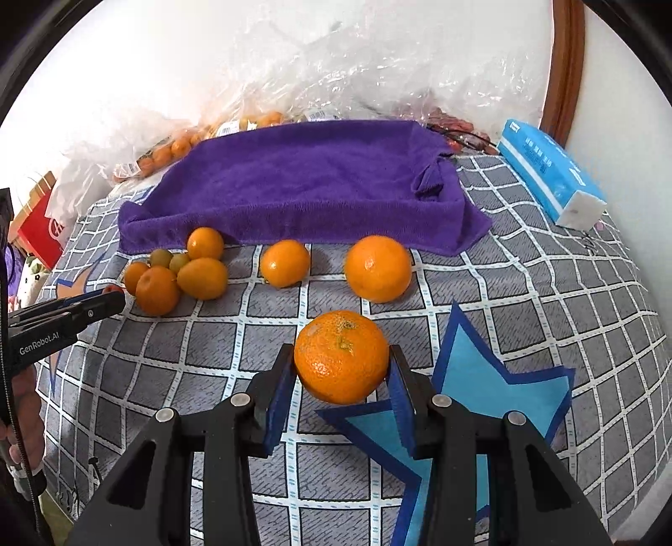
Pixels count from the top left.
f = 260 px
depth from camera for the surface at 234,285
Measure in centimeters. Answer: 19.0 cm
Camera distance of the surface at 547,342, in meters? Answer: 0.134 m
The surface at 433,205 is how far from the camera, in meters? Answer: 0.177 m
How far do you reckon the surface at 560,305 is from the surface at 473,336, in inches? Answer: 3.5 in
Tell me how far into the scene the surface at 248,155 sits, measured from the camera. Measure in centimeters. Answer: 31.6 cm
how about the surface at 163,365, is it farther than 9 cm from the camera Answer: yes
